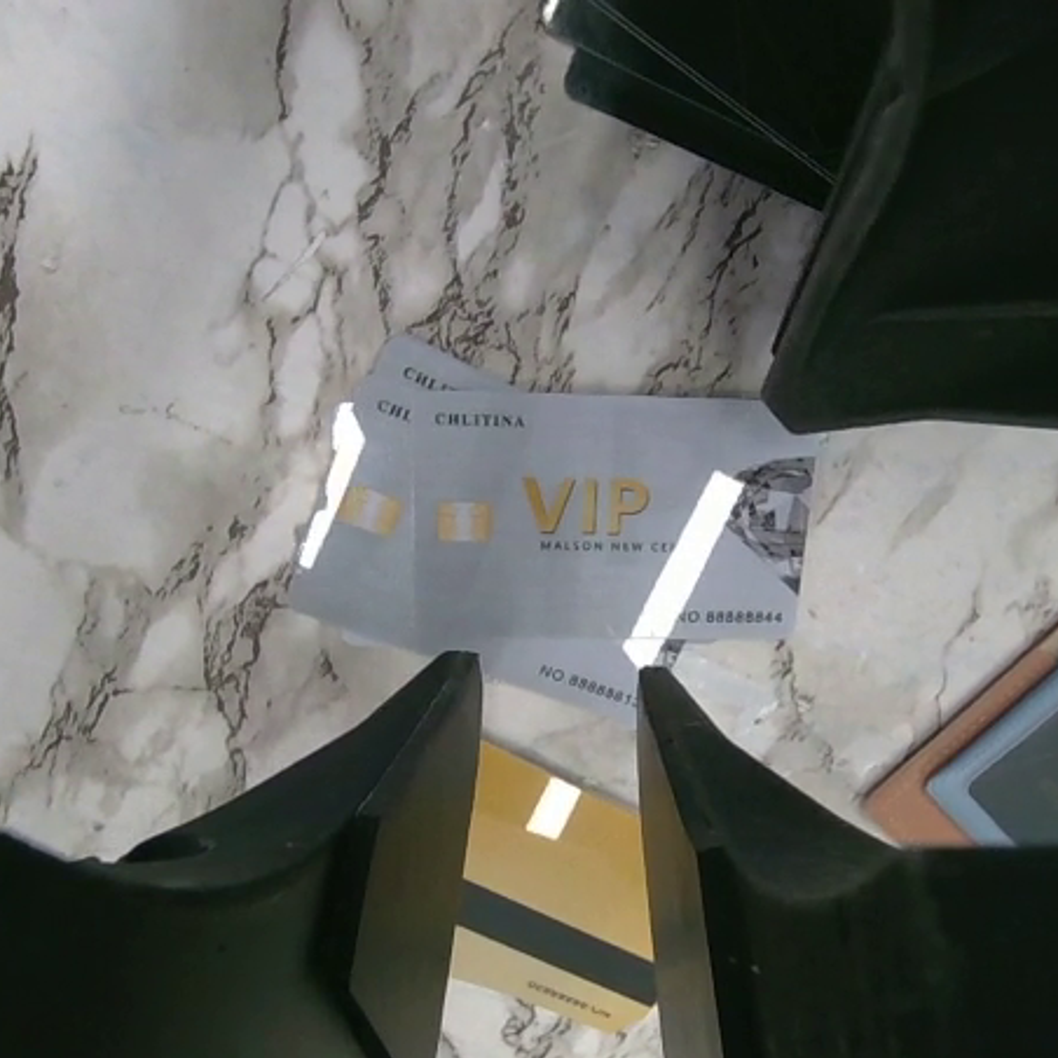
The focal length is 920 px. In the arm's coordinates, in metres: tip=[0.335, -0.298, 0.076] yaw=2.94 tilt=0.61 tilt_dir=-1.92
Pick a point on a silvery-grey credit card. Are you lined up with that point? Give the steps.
Silvery-grey credit card: pixel (637, 525)
Going straight down, the gripper lands at: (534, 594)
Error right in the picture: about 0.022 m
Error up in the picture: about 0.015 m
Picture right, in the arm's axes = (cos(yaw), sin(yaw)) = (cos(2.94), sin(2.94)) = (-0.980, 0.200)
Picture up, in the arm's axes = (-sin(yaw), cos(yaw)) = (-0.200, -0.980)
Move = error right * picture right + error up * picture up = 0.022 * (-0.980, 0.200) + 0.015 * (-0.200, -0.980) = (-0.025, -0.010) m
New position = tip + move = (0.335, -0.298) + (-0.025, -0.010) = (0.310, -0.308) m
Distance to move = sqrt((-0.025)^2 + (-0.010)^2) = 0.027 m
Lined up (within 0.02 m)? 0.027 >= 0.02, so no
